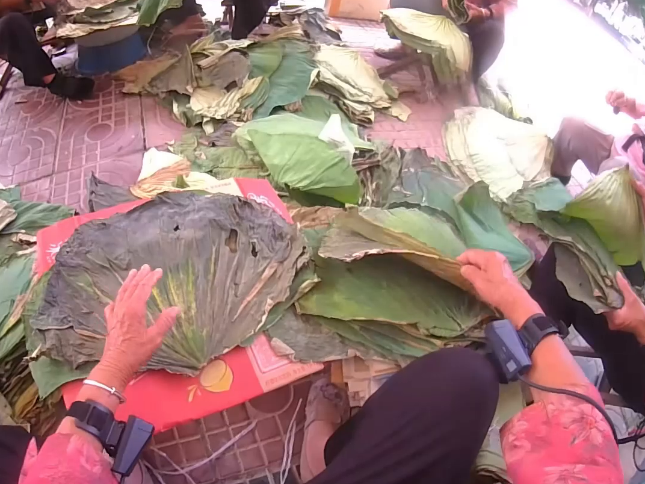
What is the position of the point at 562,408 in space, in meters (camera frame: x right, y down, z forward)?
(0.252, 0.160, 0.291)

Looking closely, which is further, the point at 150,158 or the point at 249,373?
the point at 150,158

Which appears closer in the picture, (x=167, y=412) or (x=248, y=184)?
(x=167, y=412)

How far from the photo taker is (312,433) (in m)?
0.622

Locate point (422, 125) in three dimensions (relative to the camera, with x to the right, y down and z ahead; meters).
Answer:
(0.390, -0.455, 1.351)

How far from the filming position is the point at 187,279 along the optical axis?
53.3 cm

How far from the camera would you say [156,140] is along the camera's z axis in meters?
1.011

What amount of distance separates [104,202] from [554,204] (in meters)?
0.987

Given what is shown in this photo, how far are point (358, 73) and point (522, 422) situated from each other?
4.301 feet

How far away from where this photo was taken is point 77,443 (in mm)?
259

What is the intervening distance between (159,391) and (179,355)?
6.0cm

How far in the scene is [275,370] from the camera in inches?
20.40

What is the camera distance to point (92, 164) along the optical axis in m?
0.926

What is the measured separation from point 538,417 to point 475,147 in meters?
1.095

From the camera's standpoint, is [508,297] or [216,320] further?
[216,320]

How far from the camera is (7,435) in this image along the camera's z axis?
0.361 meters

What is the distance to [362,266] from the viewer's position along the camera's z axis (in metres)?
0.633

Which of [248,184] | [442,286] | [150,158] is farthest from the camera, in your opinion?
[150,158]

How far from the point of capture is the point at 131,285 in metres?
0.413

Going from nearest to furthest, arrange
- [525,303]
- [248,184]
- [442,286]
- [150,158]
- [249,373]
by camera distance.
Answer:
1. [525,303]
2. [249,373]
3. [442,286]
4. [248,184]
5. [150,158]

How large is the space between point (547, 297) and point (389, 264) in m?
0.377

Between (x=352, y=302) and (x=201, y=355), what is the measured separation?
24.2 cm

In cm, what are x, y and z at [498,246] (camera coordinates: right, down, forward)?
(52.6, 0.1, 101.4)
